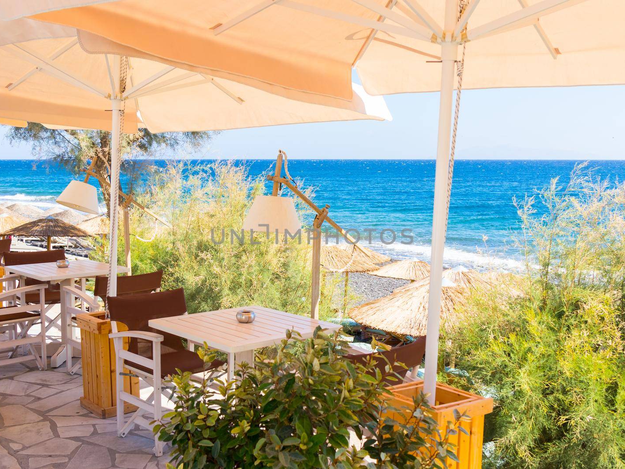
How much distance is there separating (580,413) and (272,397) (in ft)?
8.55

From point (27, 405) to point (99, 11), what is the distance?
10.4 feet

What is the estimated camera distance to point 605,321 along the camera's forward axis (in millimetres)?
3645

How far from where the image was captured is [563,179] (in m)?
35.1

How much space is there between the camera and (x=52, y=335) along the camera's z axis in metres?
5.76

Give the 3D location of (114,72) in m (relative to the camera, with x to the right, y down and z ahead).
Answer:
(-1.39, -1.14, 3.95)

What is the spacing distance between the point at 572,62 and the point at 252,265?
13.6 ft

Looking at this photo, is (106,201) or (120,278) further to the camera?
(106,201)

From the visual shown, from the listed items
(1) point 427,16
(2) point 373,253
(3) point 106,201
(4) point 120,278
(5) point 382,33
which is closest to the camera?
(1) point 427,16

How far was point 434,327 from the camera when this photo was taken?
83.9 inches

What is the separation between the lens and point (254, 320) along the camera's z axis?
3.75m

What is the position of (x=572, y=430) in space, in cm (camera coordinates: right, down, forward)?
(159, 120, 344)

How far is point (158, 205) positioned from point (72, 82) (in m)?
4.86

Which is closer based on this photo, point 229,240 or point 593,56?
point 593,56

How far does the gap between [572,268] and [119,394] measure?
3.26 meters

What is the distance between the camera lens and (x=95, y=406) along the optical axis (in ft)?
13.0

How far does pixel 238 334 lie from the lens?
10.9 ft

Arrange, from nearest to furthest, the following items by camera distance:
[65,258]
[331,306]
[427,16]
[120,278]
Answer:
[427,16] → [120,278] → [65,258] → [331,306]

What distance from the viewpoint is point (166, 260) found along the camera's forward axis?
6.98m

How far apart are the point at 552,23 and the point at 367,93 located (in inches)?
47.2

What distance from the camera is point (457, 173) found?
37347mm

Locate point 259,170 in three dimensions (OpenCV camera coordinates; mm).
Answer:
(-4104, -4916, 43455)

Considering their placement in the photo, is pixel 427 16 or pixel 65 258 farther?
pixel 65 258
